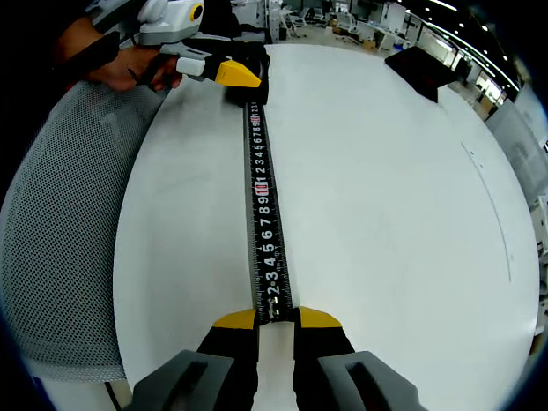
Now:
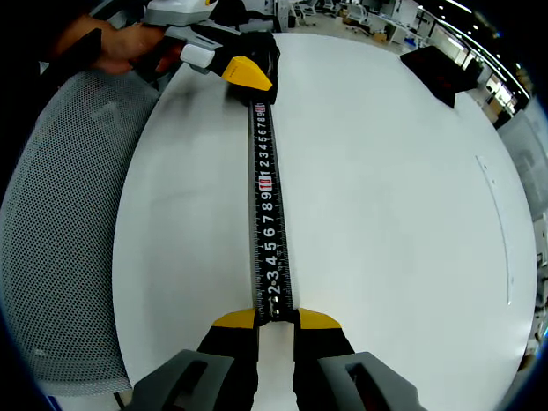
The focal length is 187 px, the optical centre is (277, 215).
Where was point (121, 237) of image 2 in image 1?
[123, 231]
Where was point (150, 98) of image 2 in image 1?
[150, 109]
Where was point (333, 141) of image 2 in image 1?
[323, 136]
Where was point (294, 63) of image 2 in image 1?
[285, 72]
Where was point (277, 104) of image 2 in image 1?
[269, 105]
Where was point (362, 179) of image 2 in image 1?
[352, 167]
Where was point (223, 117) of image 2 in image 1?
[220, 120]
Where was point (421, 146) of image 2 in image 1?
[408, 137]
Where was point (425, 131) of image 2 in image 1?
[410, 124]
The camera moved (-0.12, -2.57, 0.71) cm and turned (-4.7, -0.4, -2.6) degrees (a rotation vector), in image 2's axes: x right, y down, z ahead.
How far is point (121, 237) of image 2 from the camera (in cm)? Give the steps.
Same point in image 1: (123, 231)
Lens distortion: too large to triangulate
Depth ≈ 14.3 cm
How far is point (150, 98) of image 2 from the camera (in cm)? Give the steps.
Same point in image 1: (150, 109)
Lens distortion: too large to triangulate
Depth ≈ 22.2 cm
